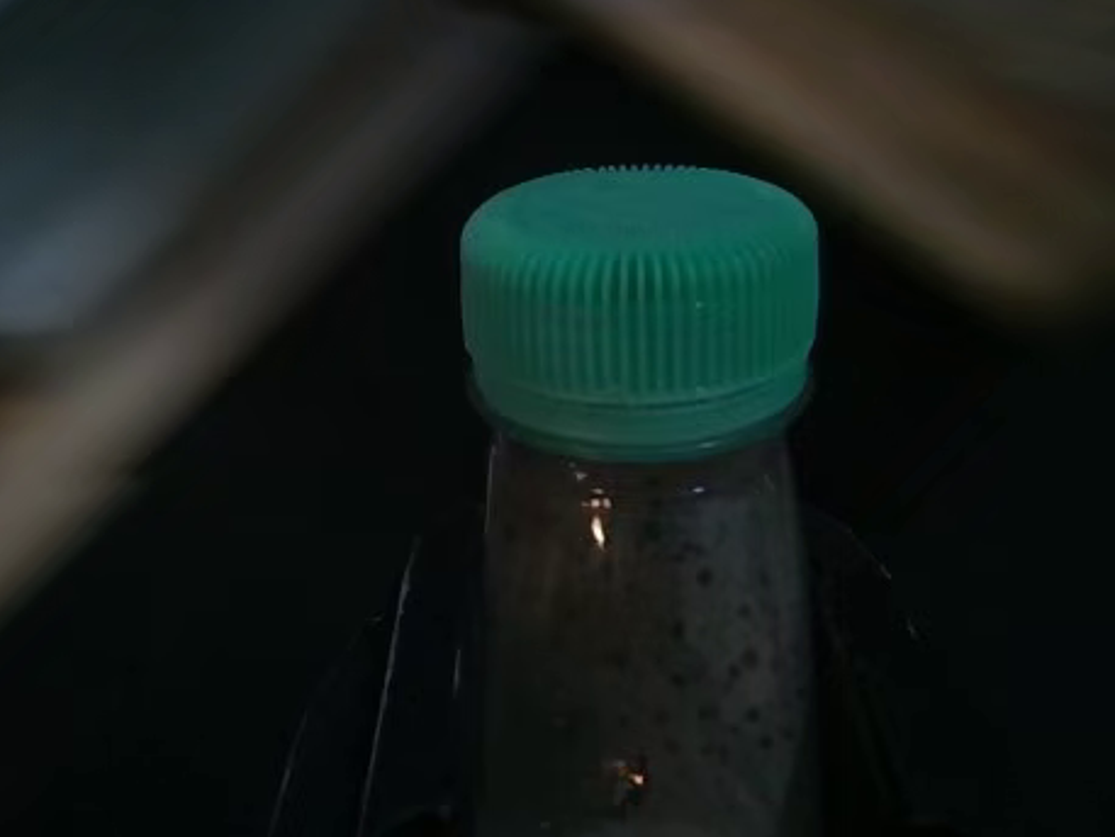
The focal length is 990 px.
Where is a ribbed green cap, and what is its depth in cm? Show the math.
Position in the image: (641, 300)
Endpoints: (463, 313), (816, 313)
Apparent span = 816 - 463 = 353 px
True span ≈ 2.7 cm
Depth = focal length × true span / apparent span = 990 × 2.7 / 353 = 7.6 cm
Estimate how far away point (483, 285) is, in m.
0.075
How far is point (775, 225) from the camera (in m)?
0.074
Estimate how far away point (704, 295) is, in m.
0.069
